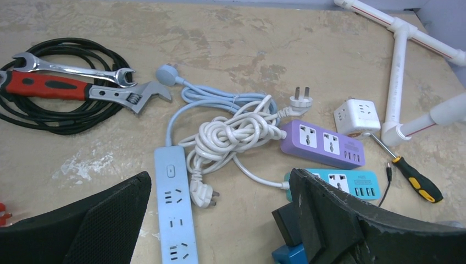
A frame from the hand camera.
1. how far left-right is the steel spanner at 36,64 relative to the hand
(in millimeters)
Left: 293 millimeters.
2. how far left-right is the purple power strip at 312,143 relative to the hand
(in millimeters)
Right: 130 millimeters.
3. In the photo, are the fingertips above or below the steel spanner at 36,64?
Below.
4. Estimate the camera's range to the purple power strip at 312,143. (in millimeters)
About 376 millimeters.
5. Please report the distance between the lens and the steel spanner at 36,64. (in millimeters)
About 352 millimeters.
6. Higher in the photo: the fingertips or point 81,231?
The fingertips.
